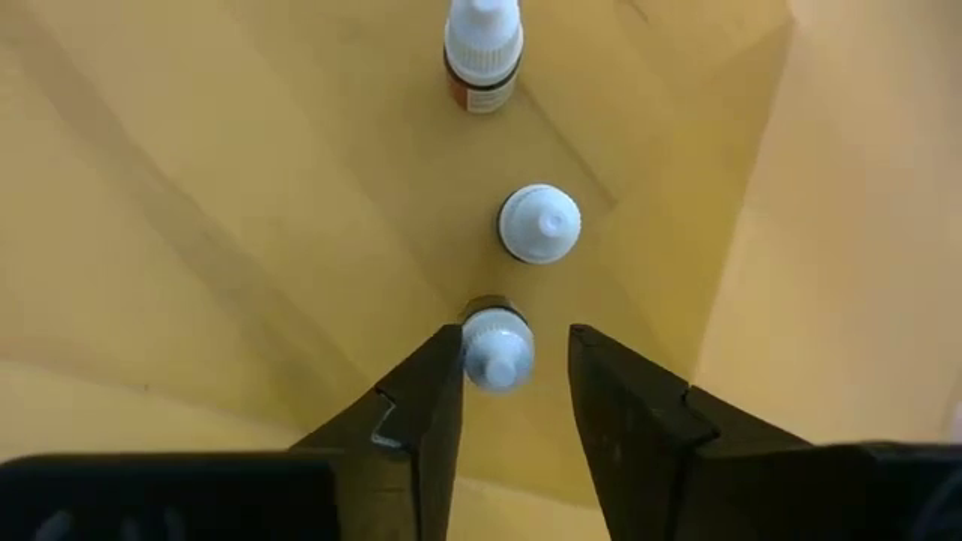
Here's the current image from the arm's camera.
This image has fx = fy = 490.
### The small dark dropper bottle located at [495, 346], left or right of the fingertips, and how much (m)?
left 0.007 m

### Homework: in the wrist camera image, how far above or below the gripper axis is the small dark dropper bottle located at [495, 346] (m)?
up 0.005 m

